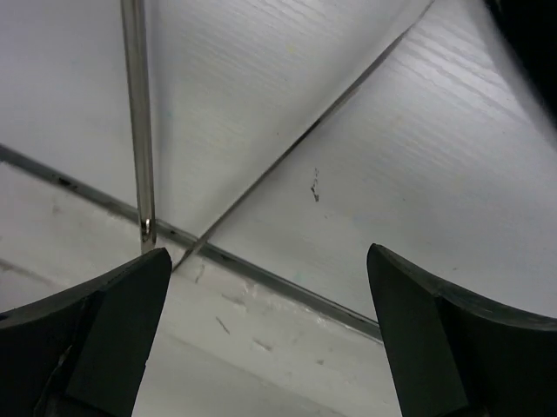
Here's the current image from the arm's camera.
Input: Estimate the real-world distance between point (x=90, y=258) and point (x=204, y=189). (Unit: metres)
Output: That's roughly 0.113 metres.
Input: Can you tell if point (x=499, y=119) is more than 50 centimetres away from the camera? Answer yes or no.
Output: No
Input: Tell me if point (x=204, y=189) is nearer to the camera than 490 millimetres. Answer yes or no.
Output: Yes
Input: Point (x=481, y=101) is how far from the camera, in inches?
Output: The camera is 7.7 inches from point (x=481, y=101).
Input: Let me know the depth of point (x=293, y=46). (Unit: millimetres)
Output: Depth: 197 millimetres.
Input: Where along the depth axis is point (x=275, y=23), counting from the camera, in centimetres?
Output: I'd estimate 19.3 centimetres.
